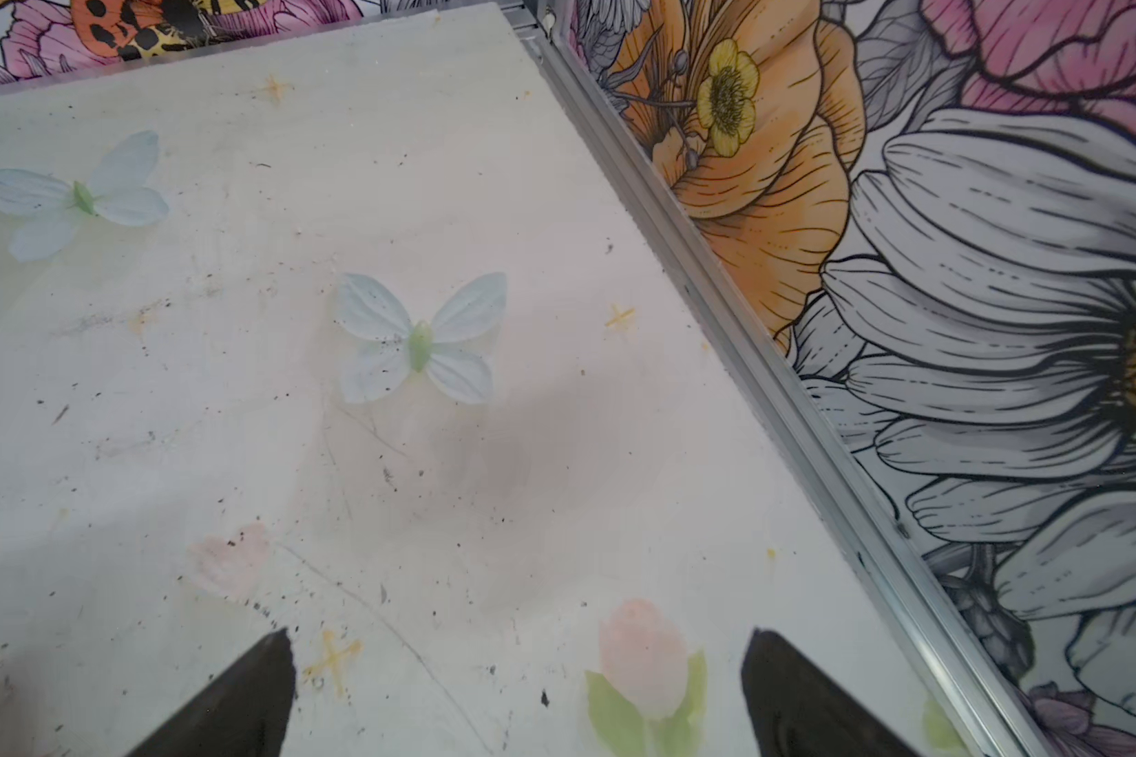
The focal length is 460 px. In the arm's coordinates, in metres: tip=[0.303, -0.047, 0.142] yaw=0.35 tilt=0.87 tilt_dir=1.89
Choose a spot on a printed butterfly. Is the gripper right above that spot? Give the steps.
Printed butterfly: pixel (405, 346)
Where the gripper would land: (502, 631)
Error right in the image ≈ -0.058 m
Error up in the image ≈ 0.141 m
Image right, in the arm's axes = (cos(yaw), sin(yaw)) = (cos(0.35), sin(0.35)) = (0.939, 0.343)
Image up, in the arm's axes = (-sin(yaw), cos(yaw)) = (-0.343, 0.939)
Move = error right × image right + error up × image up = -0.058 × (0.939, 0.343) + 0.141 × (-0.343, 0.939) = (-0.103, 0.113) m
Target = tip + move = (0.303, -0.047) + (-0.103, 0.113) = (0.200, 0.066) m
Length of the move = √((-0.103)² + 0.113²) = 0.153 m
Lined up (within 0.02 m)? 0.153 ≥ 0.02, so no
